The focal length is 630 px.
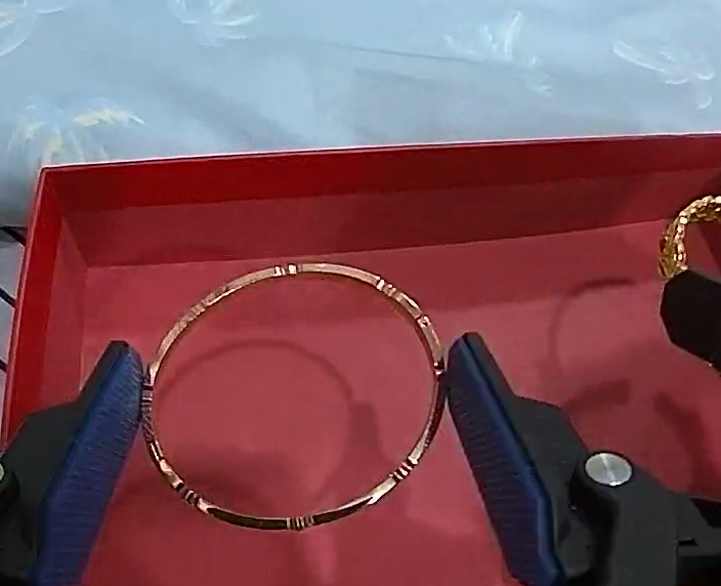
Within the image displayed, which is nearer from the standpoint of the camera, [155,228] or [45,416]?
[45,416]

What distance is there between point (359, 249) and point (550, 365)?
7.1 centimetres

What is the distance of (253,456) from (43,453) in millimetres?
93

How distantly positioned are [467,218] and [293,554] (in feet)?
0.368

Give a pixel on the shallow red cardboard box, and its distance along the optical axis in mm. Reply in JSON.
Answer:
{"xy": [392, 179], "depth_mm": 175}

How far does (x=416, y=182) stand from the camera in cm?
17.7

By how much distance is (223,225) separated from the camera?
0.581ft

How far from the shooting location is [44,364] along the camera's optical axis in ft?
0.465

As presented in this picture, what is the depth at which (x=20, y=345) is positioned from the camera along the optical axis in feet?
0.418

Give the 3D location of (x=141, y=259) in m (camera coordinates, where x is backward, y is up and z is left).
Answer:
(-0.184, 0.009, 0.066)

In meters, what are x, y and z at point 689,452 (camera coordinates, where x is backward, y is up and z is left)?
(-0.181, -0.055, -0.107)

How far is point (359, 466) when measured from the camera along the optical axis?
170 mm

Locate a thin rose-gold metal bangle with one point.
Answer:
[292, 396]

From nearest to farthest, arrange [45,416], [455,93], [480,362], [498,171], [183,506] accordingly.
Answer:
[45,416], [480,362], [183,506], [498,171], [455,93]

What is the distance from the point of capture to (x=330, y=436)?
6.83 inches

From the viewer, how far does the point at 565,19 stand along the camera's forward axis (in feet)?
0.752

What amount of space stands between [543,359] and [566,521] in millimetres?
120

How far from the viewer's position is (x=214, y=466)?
16.5cm

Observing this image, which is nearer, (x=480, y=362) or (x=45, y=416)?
(x=45, y=416)
